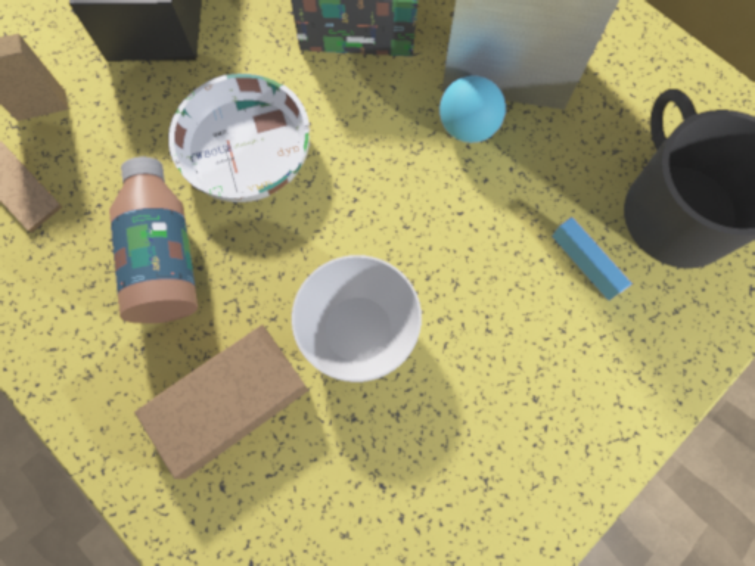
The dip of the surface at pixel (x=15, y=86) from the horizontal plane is 90 degrees.
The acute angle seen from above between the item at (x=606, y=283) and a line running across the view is 54 degrees.
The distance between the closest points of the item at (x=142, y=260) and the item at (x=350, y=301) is 7.2 centimeters.
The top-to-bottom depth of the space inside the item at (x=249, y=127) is 2.1 centimeters.
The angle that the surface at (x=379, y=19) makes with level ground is 90 degrees.
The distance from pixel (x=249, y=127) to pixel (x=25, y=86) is 17.1 centimeters.
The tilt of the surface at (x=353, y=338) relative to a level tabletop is 0 degrees.
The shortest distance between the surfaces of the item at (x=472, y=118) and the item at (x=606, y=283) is 8.9 centimeters.
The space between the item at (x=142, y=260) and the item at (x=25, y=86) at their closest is 9.4 centimeters.
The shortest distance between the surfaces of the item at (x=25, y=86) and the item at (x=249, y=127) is 10.1 centimeters.
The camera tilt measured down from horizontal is 73 degrees.
